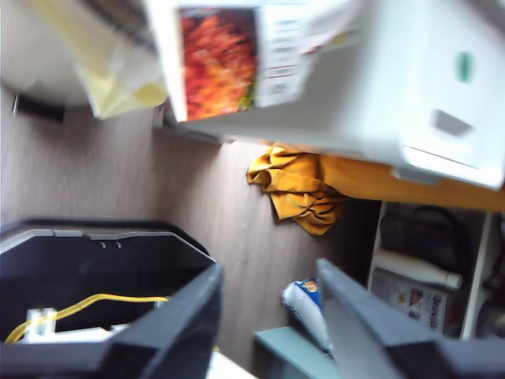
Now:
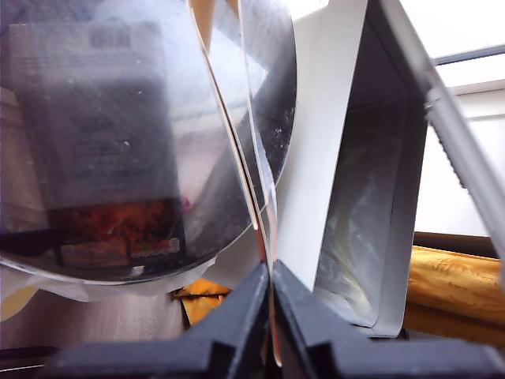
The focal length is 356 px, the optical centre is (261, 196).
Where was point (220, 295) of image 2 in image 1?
[305, 194]
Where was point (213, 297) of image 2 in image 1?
[298, 194]
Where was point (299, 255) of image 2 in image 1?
[387, 85]
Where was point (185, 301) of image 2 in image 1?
[273, 196]
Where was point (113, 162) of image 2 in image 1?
out of view
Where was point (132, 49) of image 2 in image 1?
out of view
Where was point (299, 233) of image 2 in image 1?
[388, 64]
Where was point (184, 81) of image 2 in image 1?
out of view
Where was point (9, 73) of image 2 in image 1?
out of view
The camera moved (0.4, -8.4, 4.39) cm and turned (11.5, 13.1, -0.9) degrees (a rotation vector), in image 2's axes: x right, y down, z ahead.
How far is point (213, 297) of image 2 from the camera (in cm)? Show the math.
In image 1: (298, 194)
Lens distortion: small
Corrected for the turn = (298, 194) rotated by (-11.5, -13.1, 0.9) degrees = (215, 267)
Disparity in y = 267 - 297 = -30 px
Pixels from centre = 267 - 196 = 71 px
Depth = (focal length * move down - pixels from centre * move ahead) / disparity = (356 * (-8.4) - 71 * 4.39) / (-30) = (-2990.4 - 311.69) / (-30) = -3302.09 / (-30) = 110.1 cm
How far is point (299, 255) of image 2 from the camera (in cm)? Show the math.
In image 1: (387, 85)
Lens distortion: small
Corrected for the turn = (387, 85) rotated by (-11.5, -13.1, 0.9) degrees = (299, 165)
Disparity in y = 165 - 255 = -90 px
Pixels from centre = 165 - 196 = -31 px
Depth = (focal length * move down - pixels from centre * move ahead) / disparity = (356 * (-8.4) - (-31) * 4.39) / (-90) = (-2990.4 - (-136.09)) / (-90) = -2854.31 / (-90) = 31.7 cm
